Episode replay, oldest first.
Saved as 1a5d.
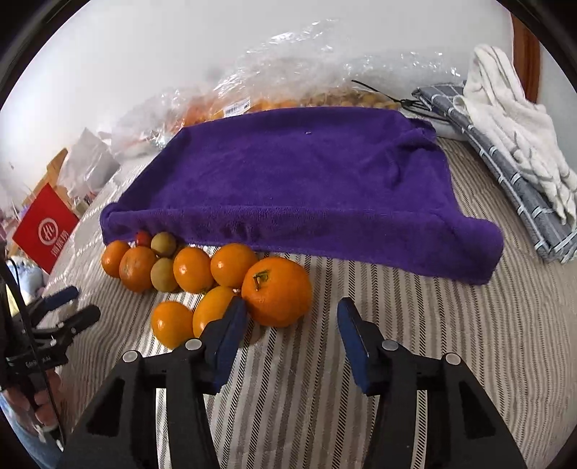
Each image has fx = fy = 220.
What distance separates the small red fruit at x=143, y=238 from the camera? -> approx. 0.180 meters
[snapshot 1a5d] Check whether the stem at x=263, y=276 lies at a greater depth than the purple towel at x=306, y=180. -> nope
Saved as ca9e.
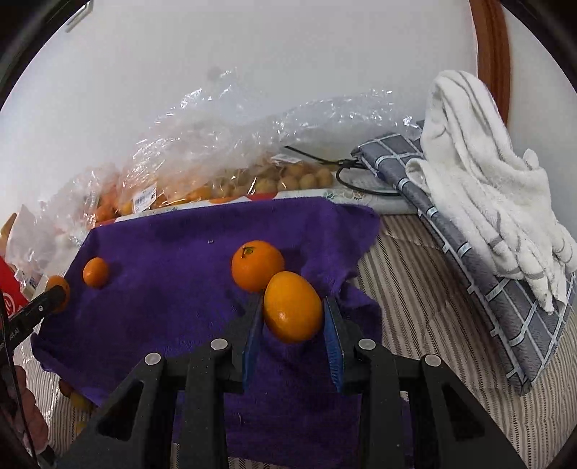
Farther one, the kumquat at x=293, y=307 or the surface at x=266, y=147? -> the surface at x=266, y=147
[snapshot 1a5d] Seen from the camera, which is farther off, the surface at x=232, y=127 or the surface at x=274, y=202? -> the surface at x=232, y=127
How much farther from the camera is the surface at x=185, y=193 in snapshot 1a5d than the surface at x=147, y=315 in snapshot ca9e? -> 0.067 meters
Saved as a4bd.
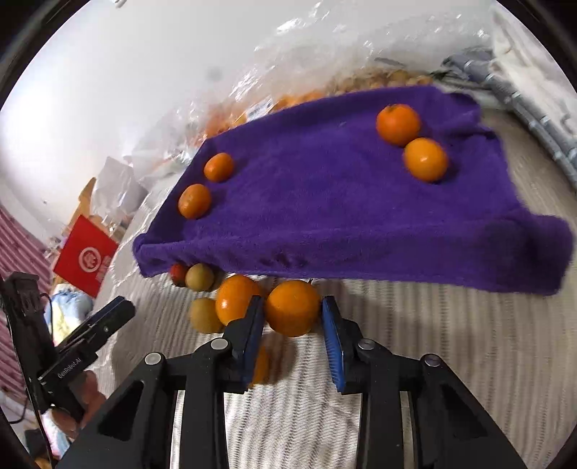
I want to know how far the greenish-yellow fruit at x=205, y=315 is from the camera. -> approx. 0.141 meters
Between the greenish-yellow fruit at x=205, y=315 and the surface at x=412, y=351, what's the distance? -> approx. 0.132 meters
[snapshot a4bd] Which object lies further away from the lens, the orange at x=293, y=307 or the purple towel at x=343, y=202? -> the purple towel
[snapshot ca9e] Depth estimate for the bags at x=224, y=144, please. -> approx. 0.265 meters
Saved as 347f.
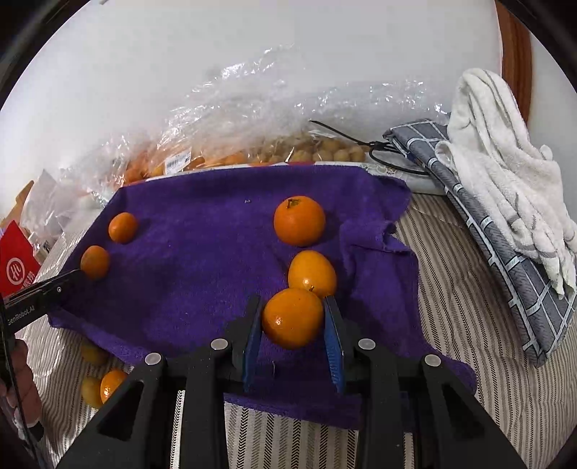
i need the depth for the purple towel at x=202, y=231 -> approx. 0.212 meters
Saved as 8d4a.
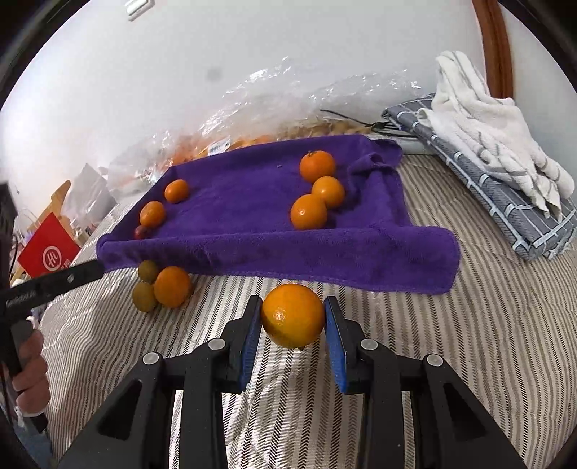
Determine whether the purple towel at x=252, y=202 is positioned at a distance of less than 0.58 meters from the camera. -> yep
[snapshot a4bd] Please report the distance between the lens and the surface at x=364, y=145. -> approx. 0.192 meters
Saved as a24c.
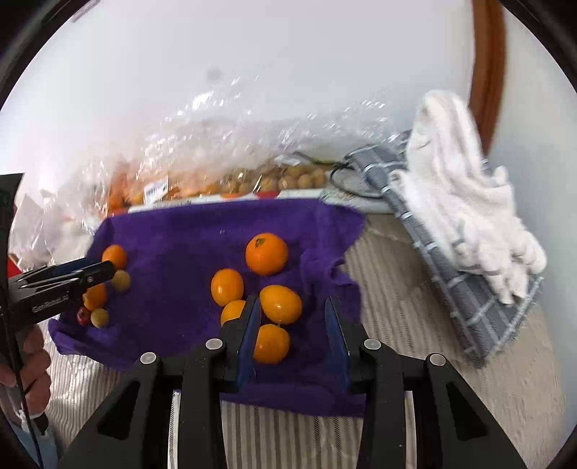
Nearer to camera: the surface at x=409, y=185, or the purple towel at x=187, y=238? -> the surface at x=409, y=185
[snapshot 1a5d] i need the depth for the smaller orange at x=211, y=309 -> approx. 0.119 meters
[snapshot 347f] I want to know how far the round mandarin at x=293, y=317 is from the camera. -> approx. 0.100 meters
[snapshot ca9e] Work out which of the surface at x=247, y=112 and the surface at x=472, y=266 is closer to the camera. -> the surface at x=472, y=266
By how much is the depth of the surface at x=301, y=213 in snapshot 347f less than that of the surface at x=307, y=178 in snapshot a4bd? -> 0.032 meters
